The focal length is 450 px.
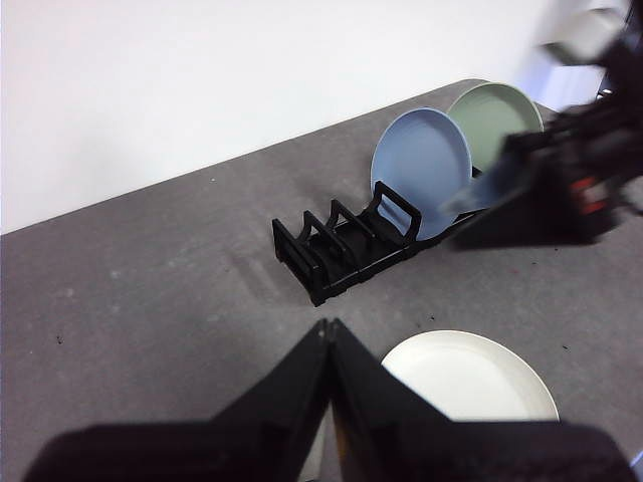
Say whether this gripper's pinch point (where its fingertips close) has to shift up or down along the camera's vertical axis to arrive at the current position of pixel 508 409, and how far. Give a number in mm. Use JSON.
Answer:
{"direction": "down", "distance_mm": 162}

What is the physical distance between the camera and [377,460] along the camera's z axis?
2.68 inches

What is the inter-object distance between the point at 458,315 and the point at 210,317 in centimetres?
33.8

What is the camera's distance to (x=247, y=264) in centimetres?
69.7

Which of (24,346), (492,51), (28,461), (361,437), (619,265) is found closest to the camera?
(361,437)

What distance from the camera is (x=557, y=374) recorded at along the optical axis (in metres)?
0.554

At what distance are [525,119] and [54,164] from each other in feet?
2.444

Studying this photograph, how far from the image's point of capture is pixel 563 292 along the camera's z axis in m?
0.645

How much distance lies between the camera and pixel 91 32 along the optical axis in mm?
656

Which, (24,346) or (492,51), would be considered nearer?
(24,346)

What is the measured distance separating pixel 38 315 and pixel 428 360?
0.527 meters

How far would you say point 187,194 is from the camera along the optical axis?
0.827m

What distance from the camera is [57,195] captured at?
77.0 cm

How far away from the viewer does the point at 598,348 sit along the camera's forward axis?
577 mm

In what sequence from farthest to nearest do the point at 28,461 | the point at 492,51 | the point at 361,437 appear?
the point at 492,51
the point at 28,461
the point at 361,437

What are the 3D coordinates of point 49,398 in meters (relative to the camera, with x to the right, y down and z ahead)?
(-0.329, 0.185, 0.540)

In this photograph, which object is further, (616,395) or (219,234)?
(219,234)

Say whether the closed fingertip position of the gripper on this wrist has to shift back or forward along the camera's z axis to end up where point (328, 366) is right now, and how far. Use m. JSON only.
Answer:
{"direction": "back", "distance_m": 0.023}

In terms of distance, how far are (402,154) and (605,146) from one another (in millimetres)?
449

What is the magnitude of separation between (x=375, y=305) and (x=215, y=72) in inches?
19.25

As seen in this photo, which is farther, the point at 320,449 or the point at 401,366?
the point at 401,366

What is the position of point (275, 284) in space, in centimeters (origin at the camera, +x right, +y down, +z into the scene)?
(-7.8, 6.3, 66.7)

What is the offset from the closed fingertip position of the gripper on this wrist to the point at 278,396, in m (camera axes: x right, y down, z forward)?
(-0.009, 0.002, -0.046)

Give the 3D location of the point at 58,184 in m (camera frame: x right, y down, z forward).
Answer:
(-0.448, -0.095, 0.760)

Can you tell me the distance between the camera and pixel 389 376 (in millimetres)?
95

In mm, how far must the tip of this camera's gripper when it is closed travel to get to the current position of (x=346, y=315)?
497

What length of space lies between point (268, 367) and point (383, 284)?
0.670ft
